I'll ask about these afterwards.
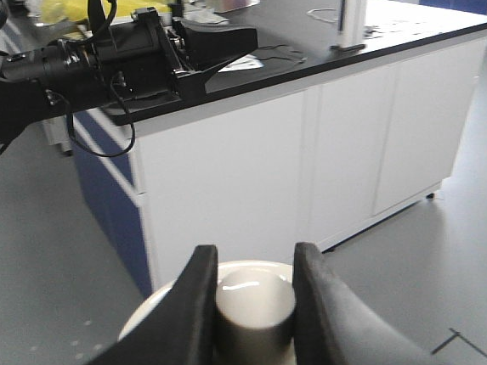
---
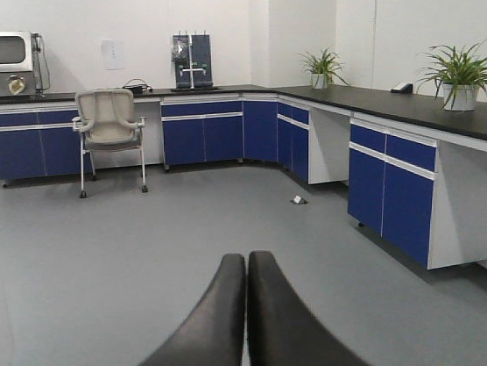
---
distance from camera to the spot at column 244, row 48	4629 mm
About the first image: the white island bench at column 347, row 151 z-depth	1376 mm
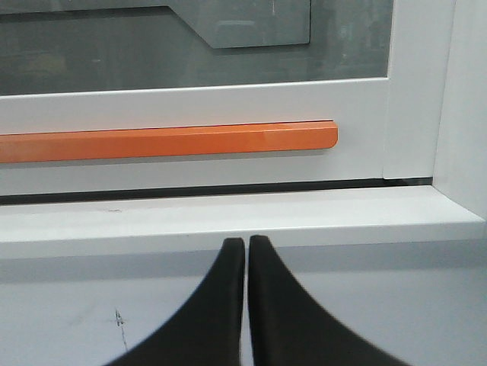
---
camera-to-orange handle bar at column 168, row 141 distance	381 mm
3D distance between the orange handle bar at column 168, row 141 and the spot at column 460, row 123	288 mm
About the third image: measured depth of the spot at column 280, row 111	392 mm
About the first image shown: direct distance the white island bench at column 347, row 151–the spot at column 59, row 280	1097 mm
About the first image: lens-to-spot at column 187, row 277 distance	99 mm
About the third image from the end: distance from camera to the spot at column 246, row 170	1166 mm
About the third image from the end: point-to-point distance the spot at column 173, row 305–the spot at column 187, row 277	13 mm
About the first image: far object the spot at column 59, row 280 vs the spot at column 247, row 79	The spot at column 59, row 280
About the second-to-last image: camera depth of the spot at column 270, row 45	4095 mm
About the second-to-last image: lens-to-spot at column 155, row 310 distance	1870 mm
